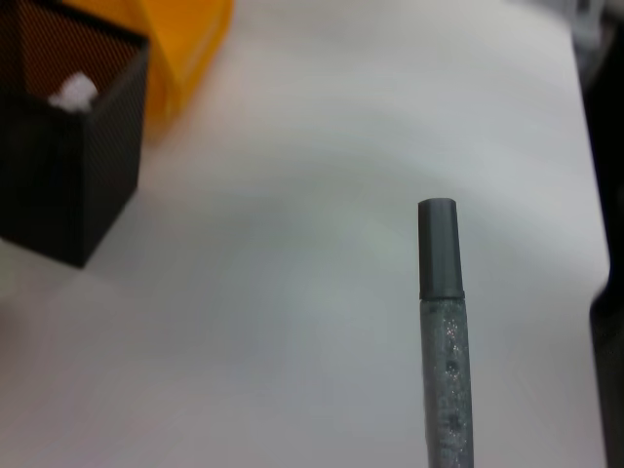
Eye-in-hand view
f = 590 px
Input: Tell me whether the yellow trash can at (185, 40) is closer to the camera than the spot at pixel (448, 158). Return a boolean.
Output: true
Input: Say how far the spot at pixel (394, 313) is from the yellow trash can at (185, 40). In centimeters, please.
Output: I get 22.2 centimeters.
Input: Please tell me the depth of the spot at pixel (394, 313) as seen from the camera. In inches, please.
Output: It's roughly 14.8 inches from the lens.
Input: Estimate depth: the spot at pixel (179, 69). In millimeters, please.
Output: Estimated at 368 millimeters.
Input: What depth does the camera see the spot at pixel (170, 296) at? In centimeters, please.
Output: The depth is 33.9 centimeters.
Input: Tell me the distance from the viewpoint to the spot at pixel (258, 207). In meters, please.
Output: Close to 0.402 meters.
